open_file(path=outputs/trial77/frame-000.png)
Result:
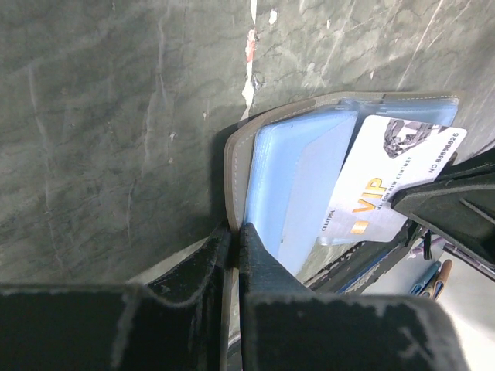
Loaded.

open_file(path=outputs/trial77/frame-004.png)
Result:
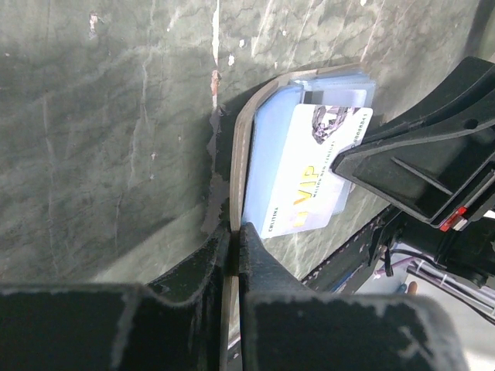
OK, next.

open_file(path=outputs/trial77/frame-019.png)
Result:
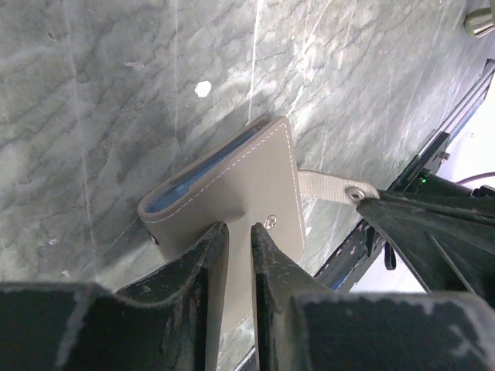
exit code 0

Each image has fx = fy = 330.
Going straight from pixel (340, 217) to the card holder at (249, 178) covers 17.6 cm.
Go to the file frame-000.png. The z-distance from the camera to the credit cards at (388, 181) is 18.1 cm.
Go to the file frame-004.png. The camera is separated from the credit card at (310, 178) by 19.1 cm.
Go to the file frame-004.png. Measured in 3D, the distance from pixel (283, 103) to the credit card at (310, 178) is 5.2 cm.
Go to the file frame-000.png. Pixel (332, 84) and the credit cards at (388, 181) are 6.4 cm apart.
